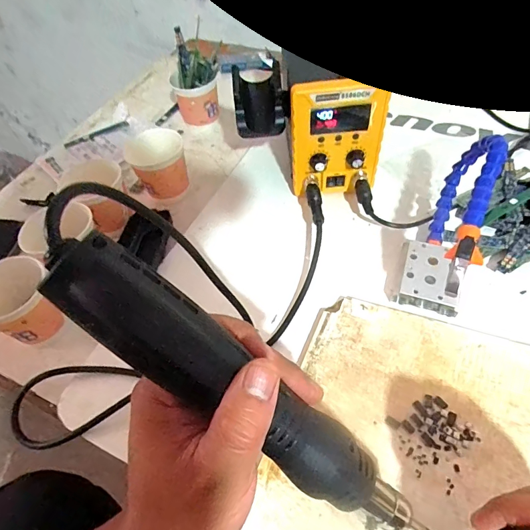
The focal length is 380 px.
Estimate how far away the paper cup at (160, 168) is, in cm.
47.6
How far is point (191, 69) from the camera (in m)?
0.528
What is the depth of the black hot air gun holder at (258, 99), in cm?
42.1
